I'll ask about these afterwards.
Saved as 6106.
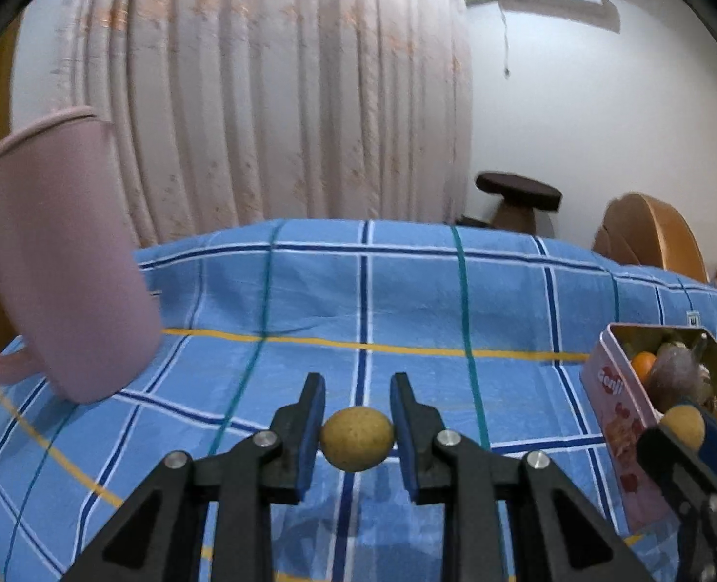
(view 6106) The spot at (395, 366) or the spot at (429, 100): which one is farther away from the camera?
The spot at (429, 100).

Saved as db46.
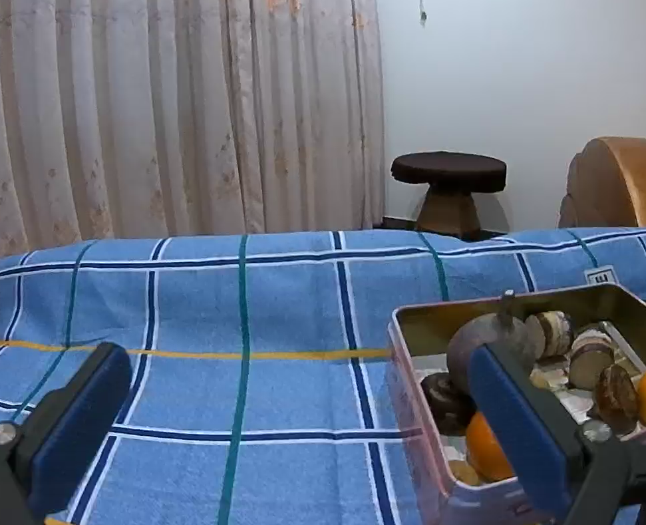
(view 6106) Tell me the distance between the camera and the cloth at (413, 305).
0.224 meters.

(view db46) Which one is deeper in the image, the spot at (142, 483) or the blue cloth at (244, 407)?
The blue cloth at (244, 407).

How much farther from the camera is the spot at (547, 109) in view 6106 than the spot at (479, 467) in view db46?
1.426 meters.

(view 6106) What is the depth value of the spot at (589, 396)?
0.164 meters.

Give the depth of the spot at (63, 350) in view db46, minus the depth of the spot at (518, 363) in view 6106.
0.086 meters.

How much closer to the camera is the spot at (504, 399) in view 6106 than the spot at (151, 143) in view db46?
0.912 meters.

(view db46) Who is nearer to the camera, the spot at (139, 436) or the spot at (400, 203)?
The spot at (139, 436).

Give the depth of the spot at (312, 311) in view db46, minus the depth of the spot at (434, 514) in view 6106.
0.193 meters.

